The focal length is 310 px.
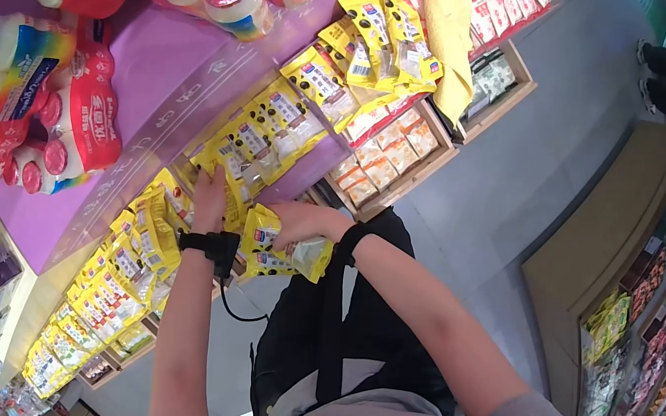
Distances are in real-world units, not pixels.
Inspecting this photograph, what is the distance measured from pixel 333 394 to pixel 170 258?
0.34m

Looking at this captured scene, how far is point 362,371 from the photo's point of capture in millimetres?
355

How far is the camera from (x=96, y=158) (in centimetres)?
21.8

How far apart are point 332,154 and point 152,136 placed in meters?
0.34

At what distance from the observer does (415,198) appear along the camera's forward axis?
1.18 metres

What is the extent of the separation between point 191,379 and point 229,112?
0.45 metres

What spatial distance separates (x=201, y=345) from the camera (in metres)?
0.31

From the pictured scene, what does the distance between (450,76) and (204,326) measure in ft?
1.63

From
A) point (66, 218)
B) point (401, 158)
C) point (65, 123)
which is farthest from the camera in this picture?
point (401, 158)

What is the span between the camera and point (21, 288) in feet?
0.95

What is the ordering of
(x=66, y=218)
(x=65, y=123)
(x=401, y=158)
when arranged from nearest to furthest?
(x=65, y=123) < (x=66, y=218) < (x=401, y=158)

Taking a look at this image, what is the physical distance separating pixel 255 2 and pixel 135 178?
16.80 inches

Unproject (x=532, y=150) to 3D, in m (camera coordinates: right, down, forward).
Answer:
(0.875, -0.252, 1.096)

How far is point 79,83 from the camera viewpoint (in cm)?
18.3

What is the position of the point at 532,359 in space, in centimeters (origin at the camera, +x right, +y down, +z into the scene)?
(124.0, 84.6, 135.6)

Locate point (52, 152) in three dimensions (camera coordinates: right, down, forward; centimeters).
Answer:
(-23.2, -5.2, 17.2)

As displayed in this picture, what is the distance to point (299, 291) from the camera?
1.881ft

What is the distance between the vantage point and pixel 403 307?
0.33 m

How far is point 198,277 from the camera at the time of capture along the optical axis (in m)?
0.34

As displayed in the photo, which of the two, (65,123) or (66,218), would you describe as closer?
(65,123)

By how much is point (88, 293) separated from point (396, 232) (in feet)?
2.49
